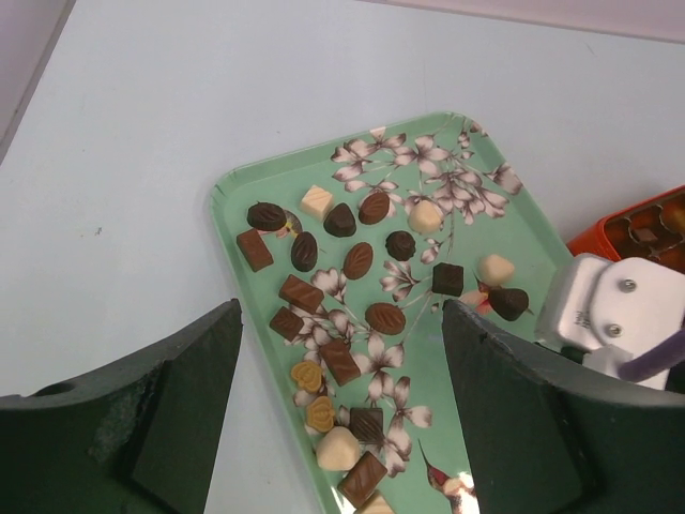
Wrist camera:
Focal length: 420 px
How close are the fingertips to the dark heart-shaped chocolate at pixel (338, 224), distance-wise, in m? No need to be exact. The gap from the gripper tips to the dark heart-shaped chocolate at pixel (338, 224) is around 0.24 metres.
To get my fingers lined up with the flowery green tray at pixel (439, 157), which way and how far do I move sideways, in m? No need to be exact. The left/right displacement of the flowery green tray relative to the tool tip is 0.10 metres right.
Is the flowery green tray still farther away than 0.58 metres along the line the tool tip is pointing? nope
